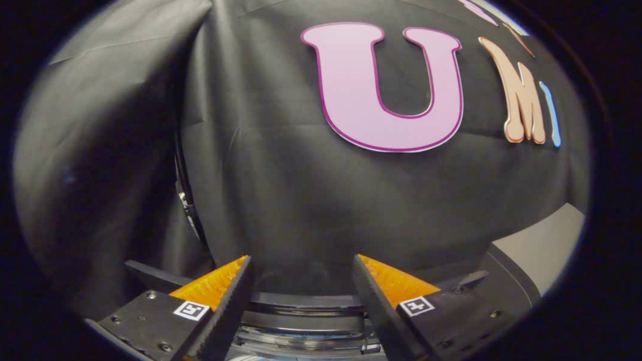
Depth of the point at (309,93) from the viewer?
29.9 cm
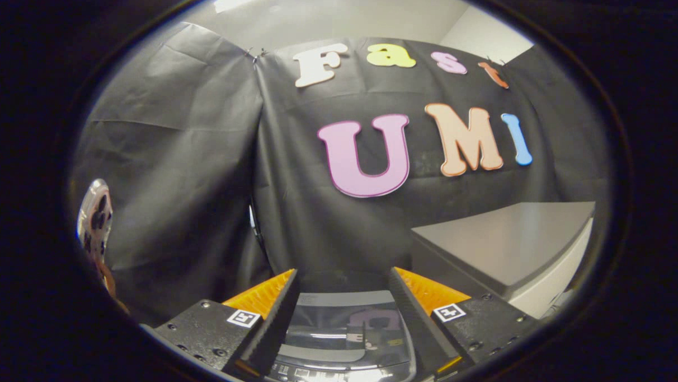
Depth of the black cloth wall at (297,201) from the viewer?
59.7 cm
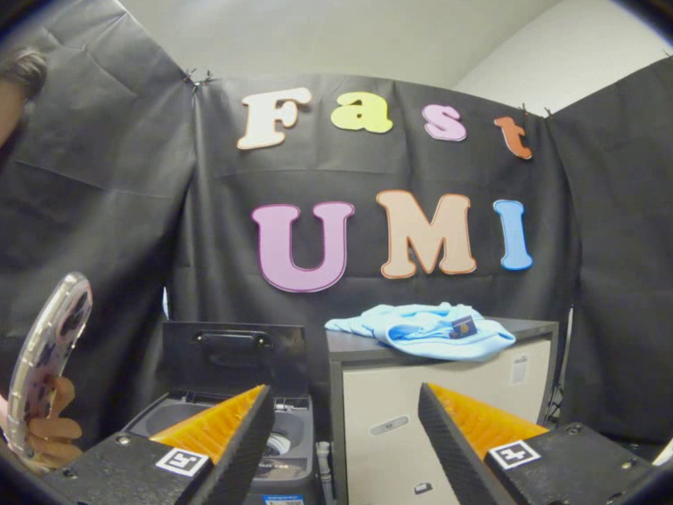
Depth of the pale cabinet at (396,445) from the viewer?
31.2 cm
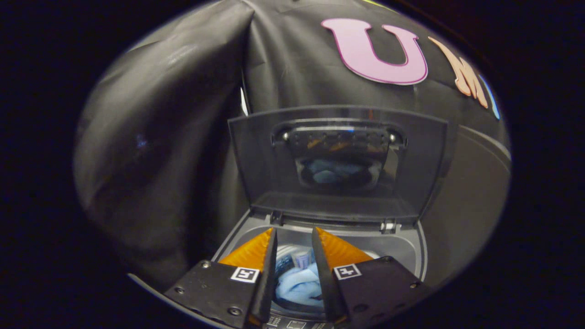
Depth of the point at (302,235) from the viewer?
22.6 cm
